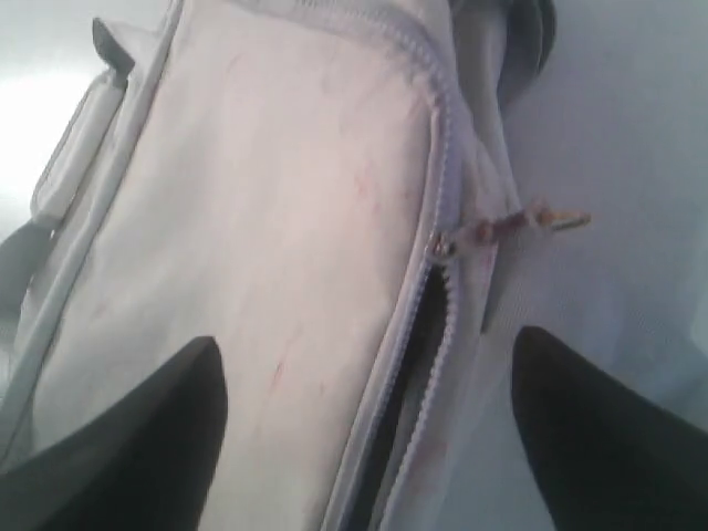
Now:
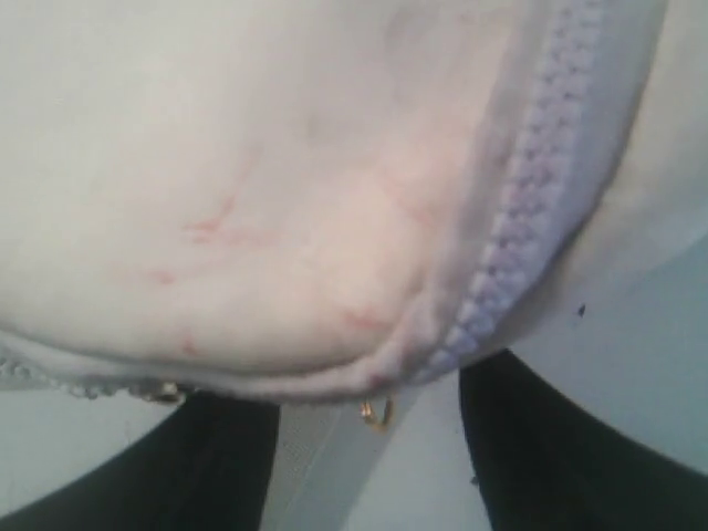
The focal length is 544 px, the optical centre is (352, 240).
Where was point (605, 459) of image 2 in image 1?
on the gripper
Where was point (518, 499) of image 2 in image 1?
on the gripper
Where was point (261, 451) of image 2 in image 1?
on the gripper
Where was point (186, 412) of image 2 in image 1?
on the gripper
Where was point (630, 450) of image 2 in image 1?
on the gripper
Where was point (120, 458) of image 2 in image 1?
on the gripper
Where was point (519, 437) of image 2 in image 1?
on the gripper
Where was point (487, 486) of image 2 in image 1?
on the gripper
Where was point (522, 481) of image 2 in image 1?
on the gripper
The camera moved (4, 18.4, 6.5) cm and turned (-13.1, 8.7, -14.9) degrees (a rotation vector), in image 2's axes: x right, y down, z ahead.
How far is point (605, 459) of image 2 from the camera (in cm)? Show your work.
Same point in image 1: it moves with the camera, so can't triangulate
Estimated depth: about 6.9 cm
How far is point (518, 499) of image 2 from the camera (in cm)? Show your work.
Same point in image 1: it moves with the camera, so can't triangulate
Estimated depth: about 8.3 cm
